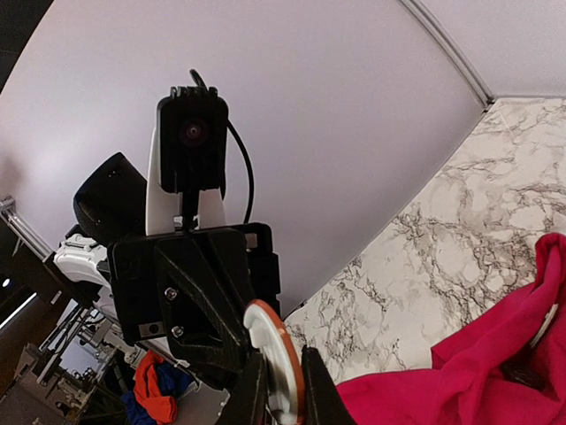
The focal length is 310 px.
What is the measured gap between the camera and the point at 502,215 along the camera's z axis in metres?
0.338

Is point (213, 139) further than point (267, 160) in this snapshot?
No

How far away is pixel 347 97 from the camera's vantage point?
0.586 meters

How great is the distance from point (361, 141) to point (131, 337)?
1.865 ft

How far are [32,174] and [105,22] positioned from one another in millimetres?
409

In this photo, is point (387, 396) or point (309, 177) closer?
point (387, 396)

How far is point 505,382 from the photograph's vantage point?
13.9 cm

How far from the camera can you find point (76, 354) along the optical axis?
308.3cm

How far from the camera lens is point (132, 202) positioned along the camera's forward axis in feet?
0.711

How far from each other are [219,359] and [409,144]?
2.057 feet

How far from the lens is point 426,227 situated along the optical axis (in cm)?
46.8

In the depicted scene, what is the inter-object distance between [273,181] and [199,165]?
477 mm

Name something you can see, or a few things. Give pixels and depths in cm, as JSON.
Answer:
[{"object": "brooch", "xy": [274, 359], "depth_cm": 8.1}]

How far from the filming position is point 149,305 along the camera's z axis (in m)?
0.160

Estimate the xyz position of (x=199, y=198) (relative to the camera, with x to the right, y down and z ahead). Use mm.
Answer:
(-43, -6, 167)

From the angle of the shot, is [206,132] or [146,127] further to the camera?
[146,127]

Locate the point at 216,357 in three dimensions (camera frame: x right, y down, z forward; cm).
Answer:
(-2.5, 6.1, 11.6)

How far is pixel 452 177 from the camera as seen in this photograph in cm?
49.3
